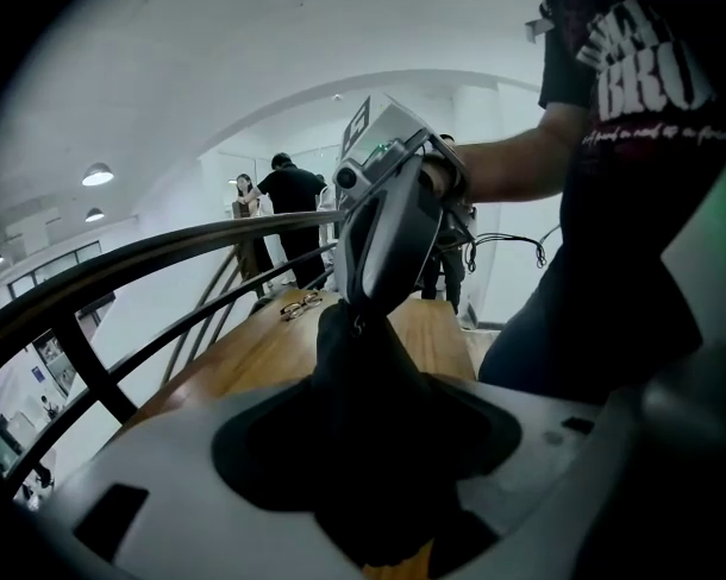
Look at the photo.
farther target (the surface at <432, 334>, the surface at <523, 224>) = the surface at <523, 224>
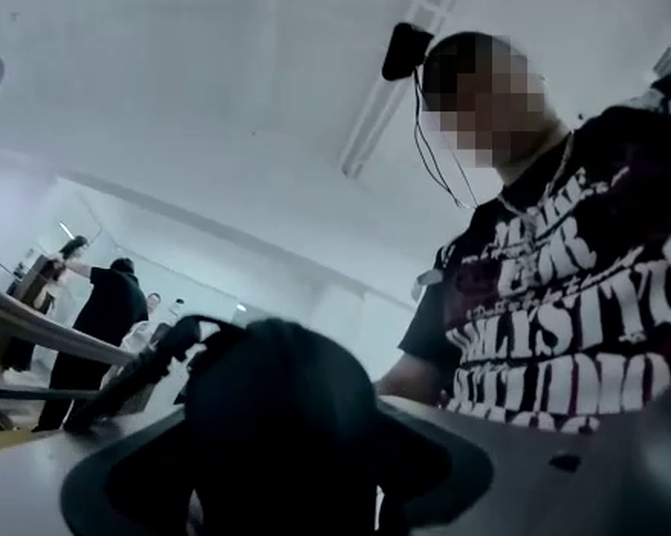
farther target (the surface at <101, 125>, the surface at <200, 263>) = the surface at <200, 263>
